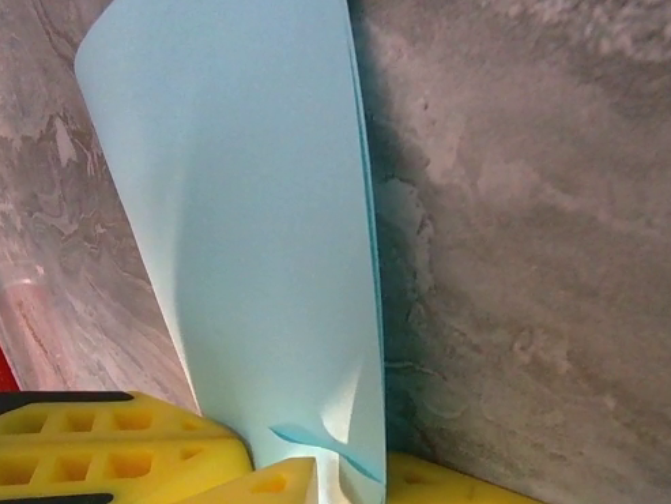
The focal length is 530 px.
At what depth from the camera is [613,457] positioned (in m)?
0.061

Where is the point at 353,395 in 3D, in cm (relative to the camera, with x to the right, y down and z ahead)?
(0.3, 2.6, 9.6)

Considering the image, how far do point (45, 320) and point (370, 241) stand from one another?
0.290 m

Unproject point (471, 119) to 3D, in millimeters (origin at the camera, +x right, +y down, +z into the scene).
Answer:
(17, -16, 66)

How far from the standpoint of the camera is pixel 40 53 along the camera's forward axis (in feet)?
0.646

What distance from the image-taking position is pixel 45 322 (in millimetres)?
311

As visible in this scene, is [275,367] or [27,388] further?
[27,388]

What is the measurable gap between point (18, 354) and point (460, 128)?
18.61 inches

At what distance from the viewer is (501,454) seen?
0.074m

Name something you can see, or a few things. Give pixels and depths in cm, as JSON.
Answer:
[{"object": "marbled table", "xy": [555, 224], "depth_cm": 6.1}]

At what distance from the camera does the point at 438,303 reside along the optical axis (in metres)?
0.077

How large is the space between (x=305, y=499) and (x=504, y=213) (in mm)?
49

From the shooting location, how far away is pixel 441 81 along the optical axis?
0.068 meters

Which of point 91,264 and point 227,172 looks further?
point 91,264

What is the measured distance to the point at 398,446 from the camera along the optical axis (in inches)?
3.57

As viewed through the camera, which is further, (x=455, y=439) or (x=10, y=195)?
(x=10, y=195)

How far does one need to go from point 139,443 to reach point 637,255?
11.5 cm

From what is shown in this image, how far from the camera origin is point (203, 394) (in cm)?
14.7
